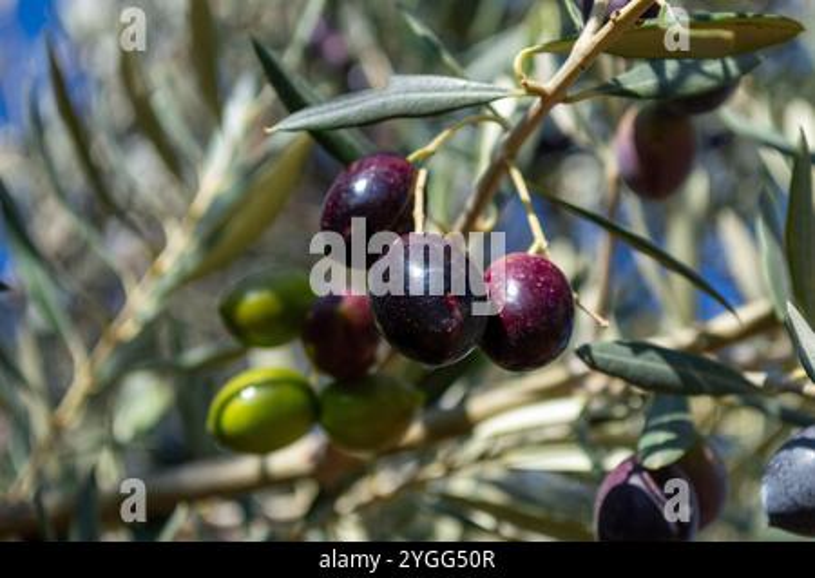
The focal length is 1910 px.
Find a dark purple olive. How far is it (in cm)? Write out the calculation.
Pixel: (430, 299)
Opposite edges: (412, 234), (446, 365)
Span in pixels = √((446 − 412)² + (365 − 234)²) = 135 px
True span ≈ 2.2 cm
Distance from the camera = focal length × true span / span in pixels = 1910 × 2.2 / 135 = 31.1 cm
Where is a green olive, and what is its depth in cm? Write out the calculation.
Pixel: (263, 410)
Opposite edges: (207, 426), (314, 397)
Span in pixels = √((314 − 207)² + (426 − 397)²) = 111 px
True span ≈ 2.3 cm
Distance from the camera = focal length × true span / span in pixels = 1910 × 2.3 / 111 = 39.6 cm
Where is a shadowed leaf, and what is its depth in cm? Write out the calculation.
Pixel: (645, 249)
Opposite edges: (540, 192), (734, 308)
Span in pixels = √((734 − 540)² + (308 − 192)²) = 226 px
True span ≈ 4.0 cm
Distance from the camera = focal length × true span / span in pixels = 1910 × 4.0 / 226 = 33.8 cm
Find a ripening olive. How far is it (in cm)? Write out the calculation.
Pixel: (527, 312)
Opposite edges: (524, 370), (531, 256)
Span in pixels = √((531 − 524)² + (370 − 256)²) = 114 px
True span ≈ 1.9 cm
Distance from the camera = focal length × true span / span in pixels = 1910 × 1.9 / 114 = 31.8 cm
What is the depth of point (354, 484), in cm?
44.0
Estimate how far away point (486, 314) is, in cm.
31.3
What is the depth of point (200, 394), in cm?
48.0
